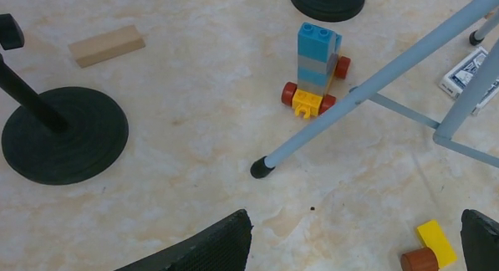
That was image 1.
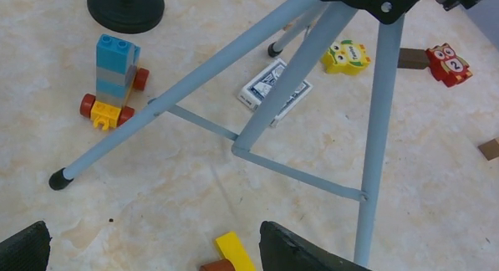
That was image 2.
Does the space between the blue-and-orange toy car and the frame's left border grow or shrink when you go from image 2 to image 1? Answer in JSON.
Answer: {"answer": "grow"}
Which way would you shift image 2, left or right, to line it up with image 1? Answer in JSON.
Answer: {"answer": "right"}
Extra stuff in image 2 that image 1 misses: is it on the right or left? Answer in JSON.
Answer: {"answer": "right"}
